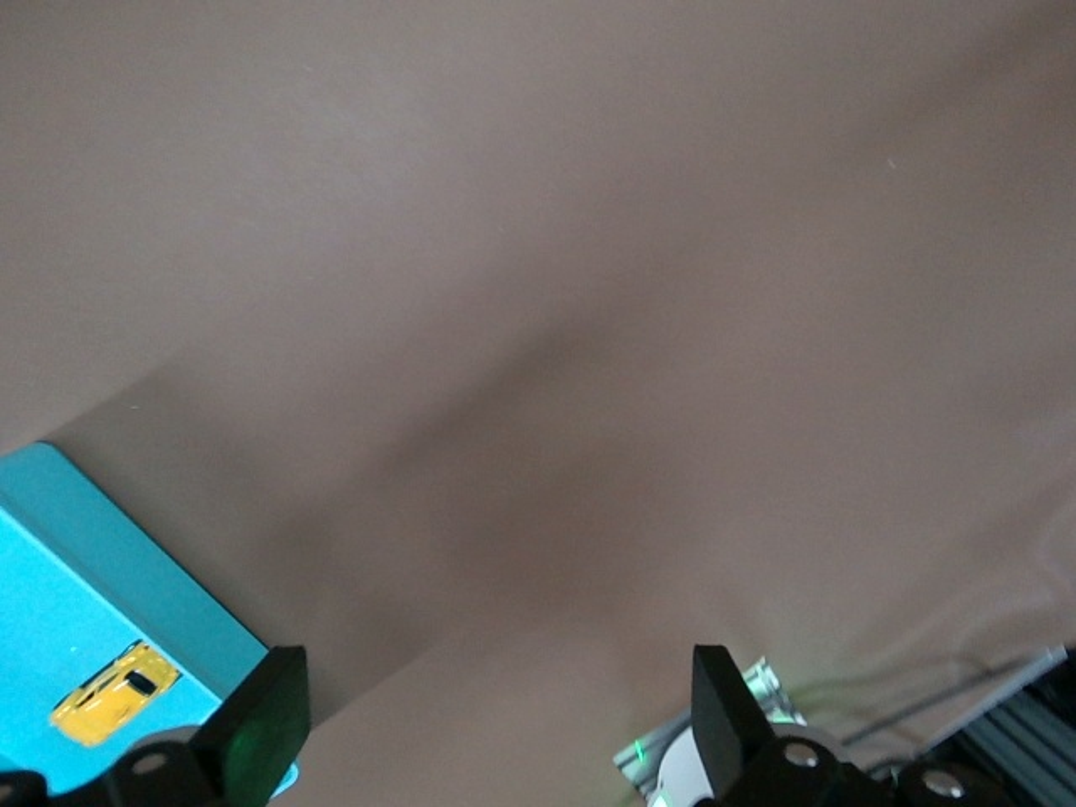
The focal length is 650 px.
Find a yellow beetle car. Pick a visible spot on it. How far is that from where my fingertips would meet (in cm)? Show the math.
Where the fingertips would meet: pixel (502, 657), depth ≈ 16.4 cm
Yellow beetle car: pixel (140, 676), depth ≈ 52.7 cm
Ahead = object depth - fingertip depth = 52.7 - 16.4 = 36.3 cm
Right of the fingertips ≈ -31.9 cm
Down from the fingertips ≈ 15.5 cm
Distance = √(ahead² + right² + down²) = √(36.3² + (-31.9)² + 15.5²) = 50.7 cm
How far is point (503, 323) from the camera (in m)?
0.533
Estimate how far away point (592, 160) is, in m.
0.510
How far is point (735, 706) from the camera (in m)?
0.120
